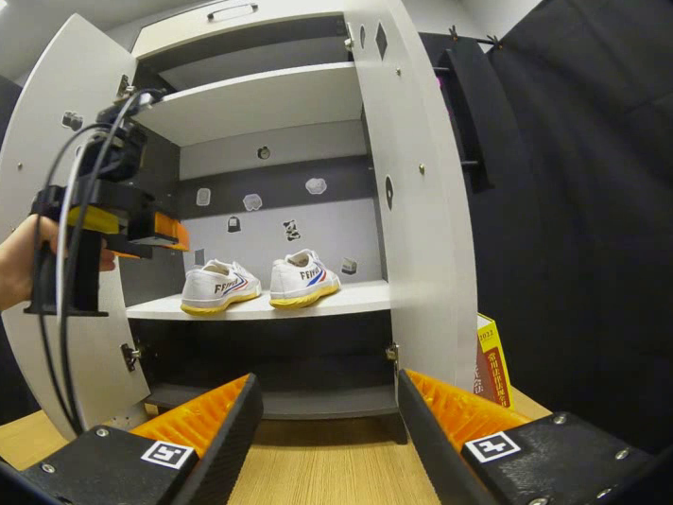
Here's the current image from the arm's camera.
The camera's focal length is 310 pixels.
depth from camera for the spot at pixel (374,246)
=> 74.2cm
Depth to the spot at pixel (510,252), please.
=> 86.5cm
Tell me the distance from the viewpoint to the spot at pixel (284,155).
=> 74.0cm
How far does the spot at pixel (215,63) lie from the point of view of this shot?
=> 56.0cm
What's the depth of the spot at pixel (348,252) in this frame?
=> 74.4cm
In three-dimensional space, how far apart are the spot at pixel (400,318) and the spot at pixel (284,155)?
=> 57.5cm
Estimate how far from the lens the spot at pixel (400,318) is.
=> 36.7cm
